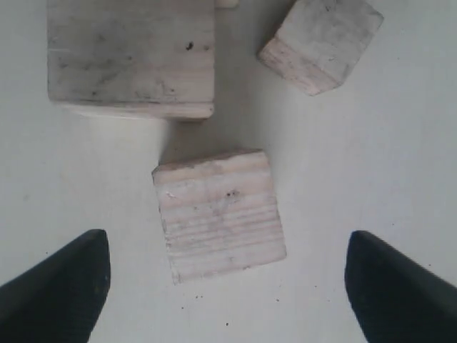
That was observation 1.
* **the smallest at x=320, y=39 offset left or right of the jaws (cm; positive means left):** -4
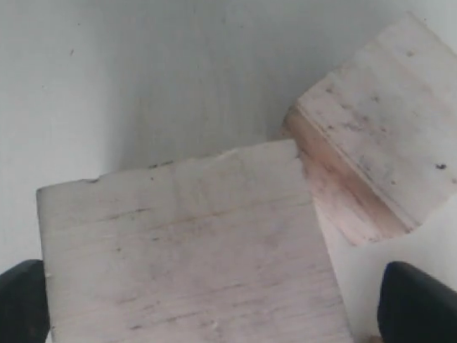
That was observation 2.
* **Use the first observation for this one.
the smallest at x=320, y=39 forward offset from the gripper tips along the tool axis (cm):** 7
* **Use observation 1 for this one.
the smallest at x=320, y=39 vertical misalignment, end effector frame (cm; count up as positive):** +7
